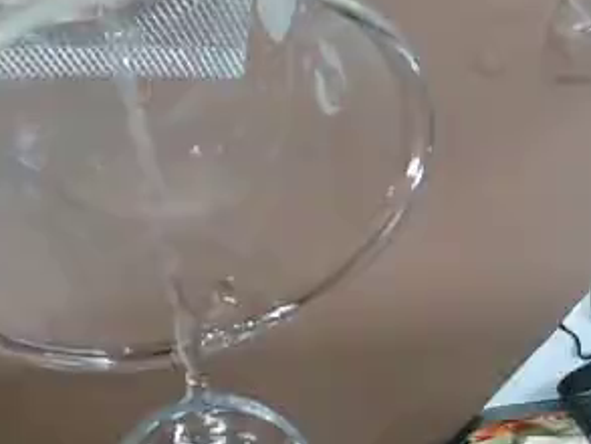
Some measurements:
Does the point at 462,414 lie farther from the camera than the point at 412,289? (yes/no) Answer: Yes.
Check the photo: how much farther is the point at 366,392 than the point at 545,214? Report lengths in cm. Digits only. Answer: 15.1
Does the point at 378,372 appear closer to the camera than the point at 69,410 in this picture? (yes/no) Answer: No.
